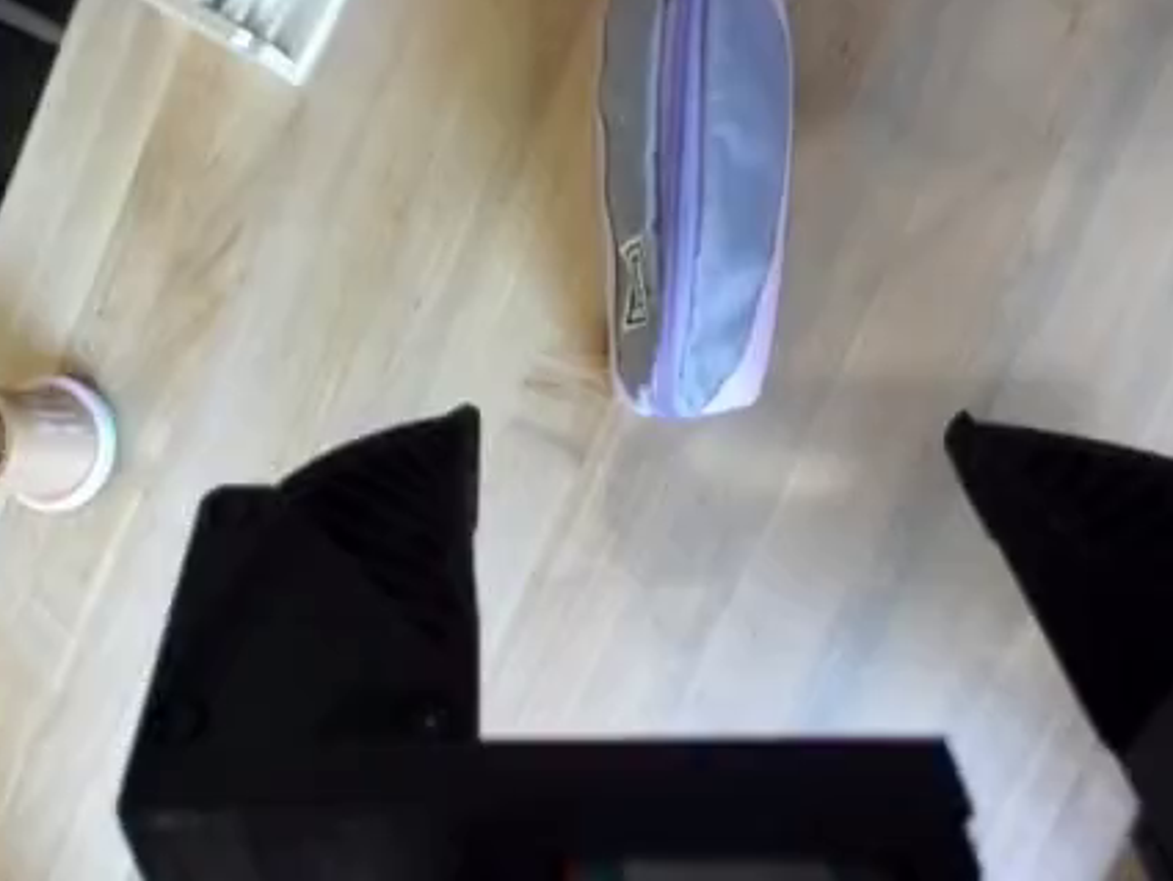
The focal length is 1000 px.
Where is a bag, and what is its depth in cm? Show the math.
Pixel: (696, 40)
Endpoints: (603, 154), (787, 154)
Apparent size = 787 - 603 = 184 px
Real size ≈ 7.8 cm
Depth = focal length × real size / apparent size = 1000 × 7.8 / 184 = 42.4 cm
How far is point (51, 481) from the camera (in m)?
0.583
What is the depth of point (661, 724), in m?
0.485
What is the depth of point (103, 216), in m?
0.619
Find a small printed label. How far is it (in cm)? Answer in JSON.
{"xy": [636, 305], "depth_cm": 43.4}
